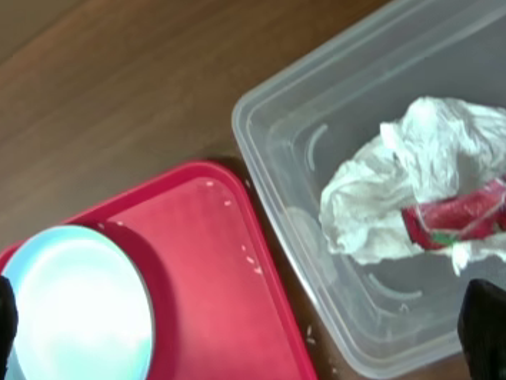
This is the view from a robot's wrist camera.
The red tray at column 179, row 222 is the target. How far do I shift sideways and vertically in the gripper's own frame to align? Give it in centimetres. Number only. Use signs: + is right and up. [-5.4, -17.7]
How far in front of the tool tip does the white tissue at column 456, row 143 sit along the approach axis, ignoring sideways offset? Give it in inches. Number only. 8.4
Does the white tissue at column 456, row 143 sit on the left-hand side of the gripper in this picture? no
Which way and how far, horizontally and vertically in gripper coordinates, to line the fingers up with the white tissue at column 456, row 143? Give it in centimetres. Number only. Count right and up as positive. [14.9, -6.9]
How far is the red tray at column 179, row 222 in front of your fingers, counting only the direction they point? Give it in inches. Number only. 10.7
